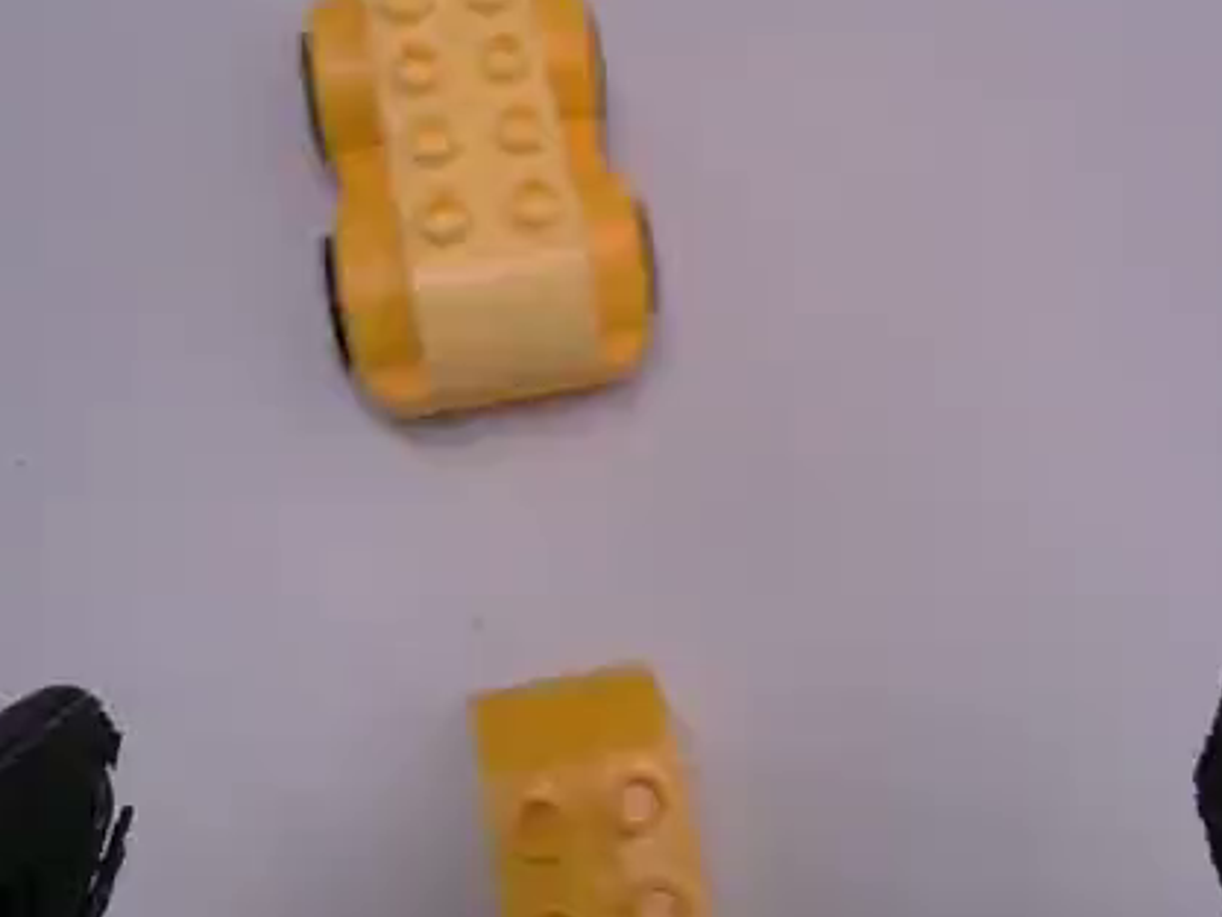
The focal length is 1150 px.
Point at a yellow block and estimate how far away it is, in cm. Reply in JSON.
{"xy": [599, 856], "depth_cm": 17.7}
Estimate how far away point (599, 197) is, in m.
0.214
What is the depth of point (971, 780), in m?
0.214
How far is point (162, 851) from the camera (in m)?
0.194
